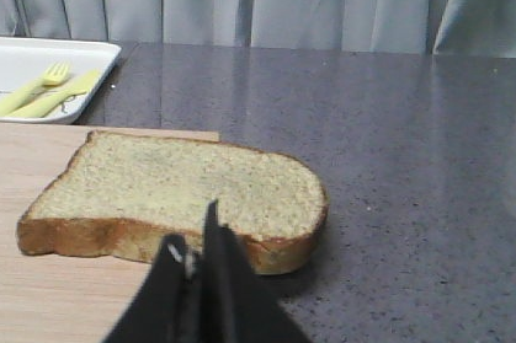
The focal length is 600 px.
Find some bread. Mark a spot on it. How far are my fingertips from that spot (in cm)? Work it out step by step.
Where the fingertips would meet: pixel (203, 278), depth ≈ 11.7 cm
Bread: pixel (127, 191), depth ≈ 30.7 cm
Forward = object depth − fingertip depth = 30.7 − 11.7 = 19.0 cm
Right of the fingertips ≈ -3.4 cm
Down from the fingertips ≈ 0.8 cm
Distance = √(forward² + right² + down²) = √(19.0² + (-3.4)² + 0.8²) = 19.3 cm
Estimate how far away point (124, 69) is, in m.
0.65
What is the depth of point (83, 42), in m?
0.70
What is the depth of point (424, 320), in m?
0.27
